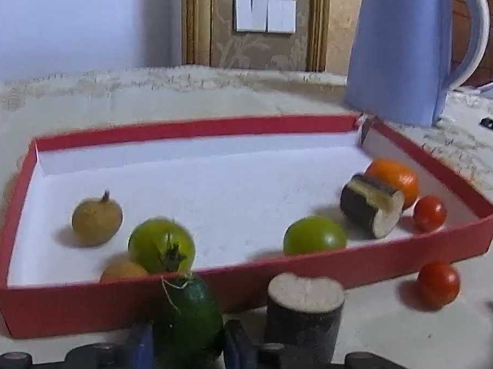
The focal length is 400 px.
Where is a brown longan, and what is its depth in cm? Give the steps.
Pixel: (97, 224)
Opposite edges: (72, 230), (121, 211)
Span in pixels = √((121 − 72)² + (230 − 211)²) = 53 px
Real span ≈ 3.1 cm
Depth = focal length × real span / span in pixels = 400 × 3.1 / 53 = 23.4 cm
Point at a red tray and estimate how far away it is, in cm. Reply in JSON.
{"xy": [115, 302], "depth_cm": 16.9}
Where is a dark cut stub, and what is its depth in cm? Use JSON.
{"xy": [304, 316], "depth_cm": 15.2}
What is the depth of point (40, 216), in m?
0.263
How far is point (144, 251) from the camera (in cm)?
19.1
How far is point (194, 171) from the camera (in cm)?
31.8
